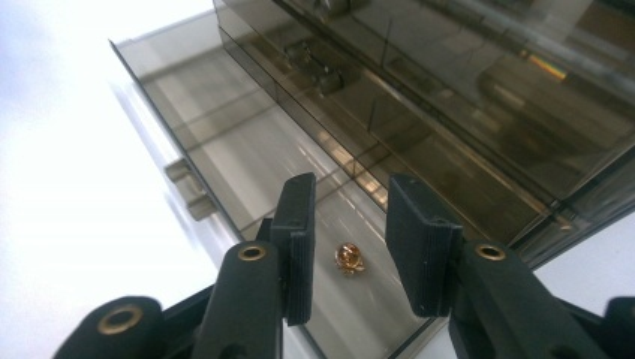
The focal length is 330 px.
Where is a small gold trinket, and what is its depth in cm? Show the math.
Position in the image: (348, 259)
Edges: (344, 244), (353, 273)
Span in pixels = sqrt((353 - 344)^2 + (273 - 244)^2) = 30 px
Actual span: about 1.3 cm
Depth = focal length * actual span / span in pixels = 330 * 1.3 / 30 = 14.3 cm
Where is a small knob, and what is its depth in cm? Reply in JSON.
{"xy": [186, 186], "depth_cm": 15.4}
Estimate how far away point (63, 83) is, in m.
0.220
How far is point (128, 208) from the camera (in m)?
0.165
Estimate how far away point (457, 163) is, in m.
0.113
